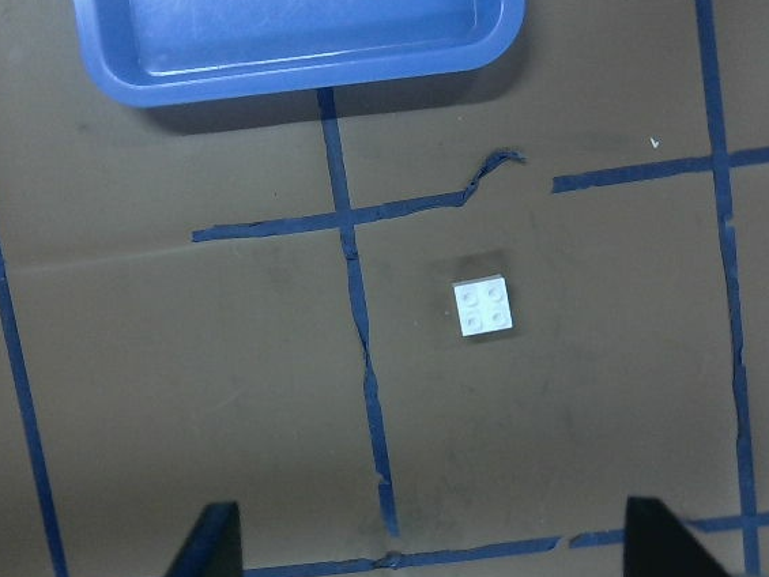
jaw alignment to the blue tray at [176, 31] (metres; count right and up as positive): [-0.14, 0.19]
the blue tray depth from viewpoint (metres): 0.40
